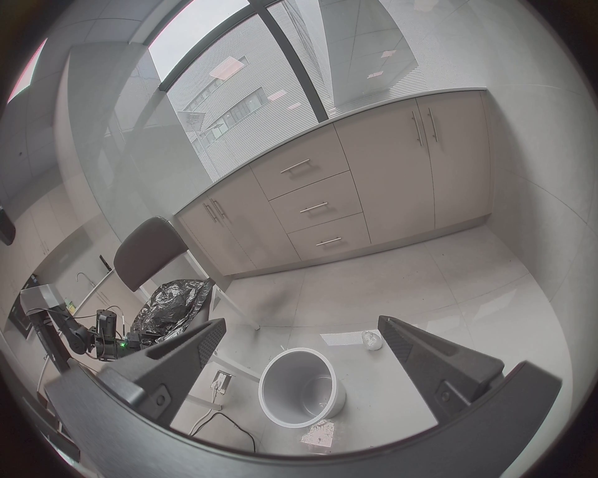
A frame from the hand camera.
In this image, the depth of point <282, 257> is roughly 107.3 cm.
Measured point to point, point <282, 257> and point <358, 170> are 70.2 cm apart.
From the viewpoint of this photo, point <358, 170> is 66.5 cm away.
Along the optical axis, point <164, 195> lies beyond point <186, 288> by 47.5 cm.
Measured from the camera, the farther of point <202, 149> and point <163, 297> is point <202, 149>.
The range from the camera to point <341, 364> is 53.7 cm.
